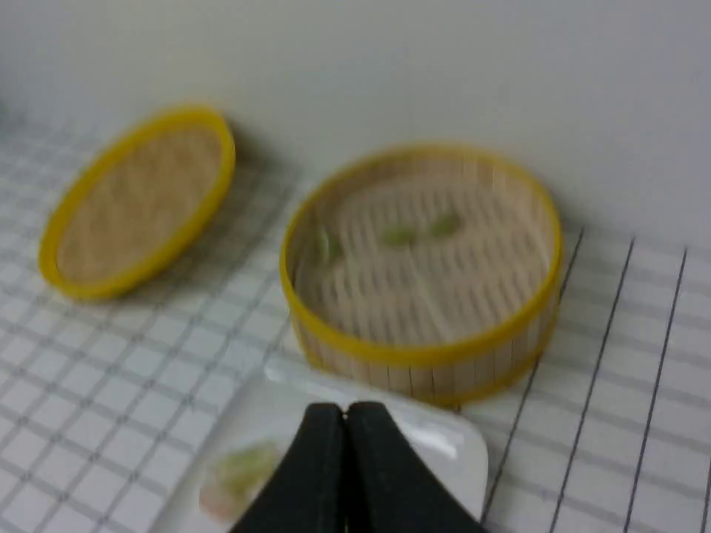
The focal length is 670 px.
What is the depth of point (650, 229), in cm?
65.3
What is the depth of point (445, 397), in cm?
57.2
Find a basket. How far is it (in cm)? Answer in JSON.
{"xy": [426, 356], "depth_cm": 53.9}
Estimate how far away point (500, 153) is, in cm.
67.7
